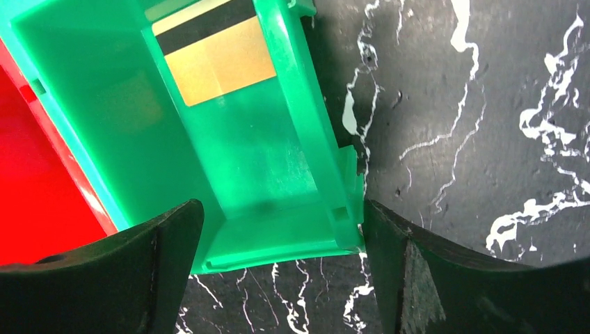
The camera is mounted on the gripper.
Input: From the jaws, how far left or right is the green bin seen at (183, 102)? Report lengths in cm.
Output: left 6.6
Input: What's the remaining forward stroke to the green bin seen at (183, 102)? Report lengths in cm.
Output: 8.2
